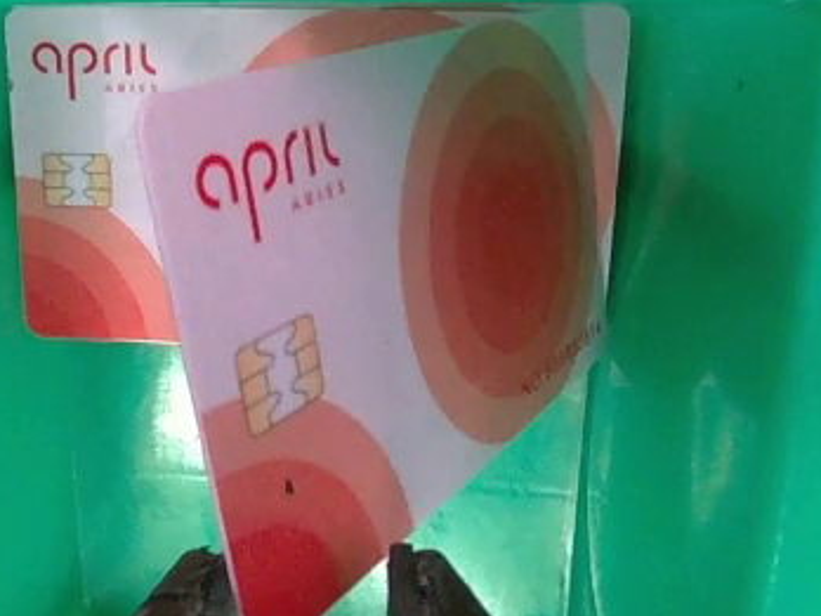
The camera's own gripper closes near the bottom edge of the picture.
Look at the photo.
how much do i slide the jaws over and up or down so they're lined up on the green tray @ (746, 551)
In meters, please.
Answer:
Shift it 0.044 m right and 0.006 m up.
